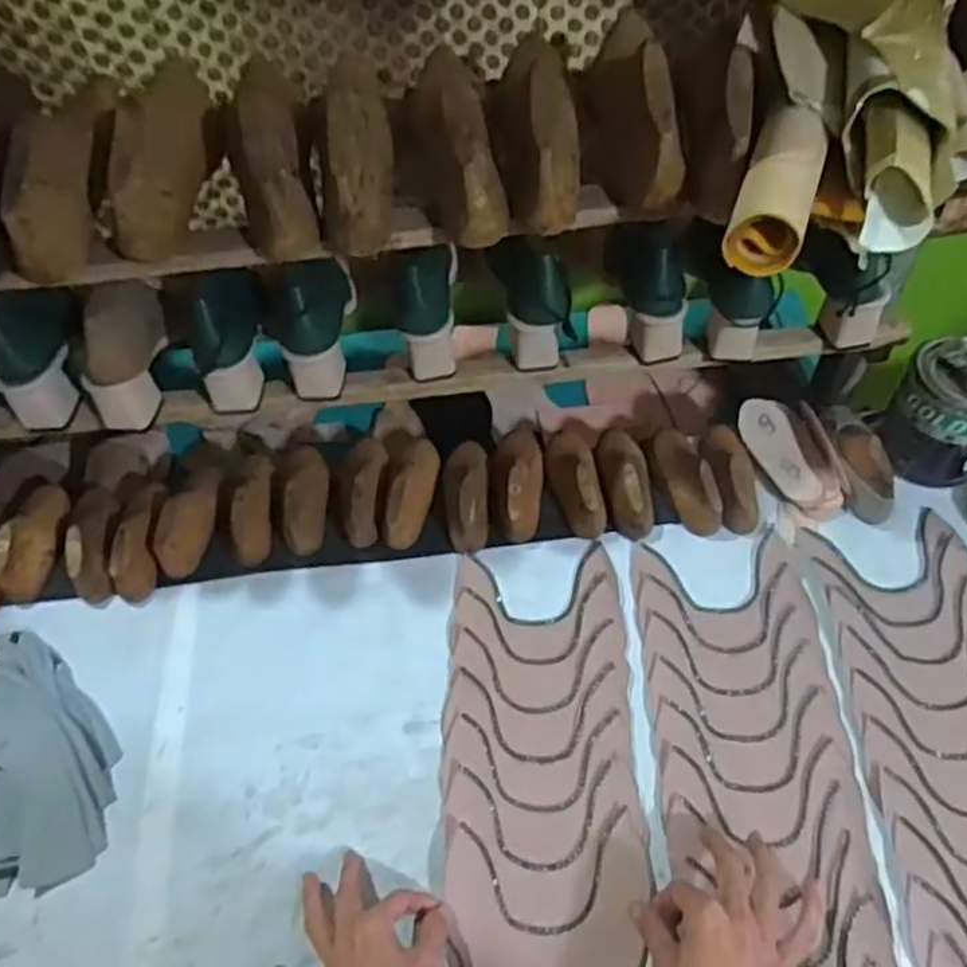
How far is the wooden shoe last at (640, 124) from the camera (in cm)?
67.3
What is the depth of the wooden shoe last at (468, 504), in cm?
82.8
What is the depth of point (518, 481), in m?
0.815
